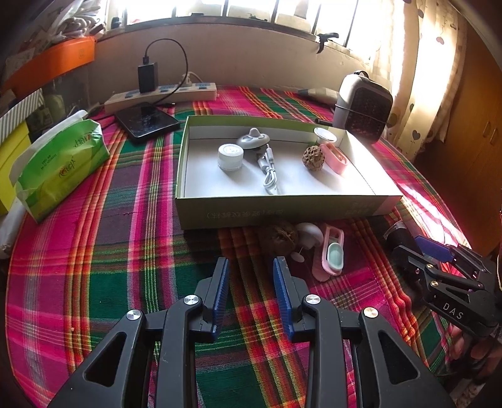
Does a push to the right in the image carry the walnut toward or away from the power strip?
away from
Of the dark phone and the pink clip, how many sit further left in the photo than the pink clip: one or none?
one
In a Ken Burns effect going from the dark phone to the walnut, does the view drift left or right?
right
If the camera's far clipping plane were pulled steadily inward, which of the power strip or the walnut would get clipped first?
the power strip
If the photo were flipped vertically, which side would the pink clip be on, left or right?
right
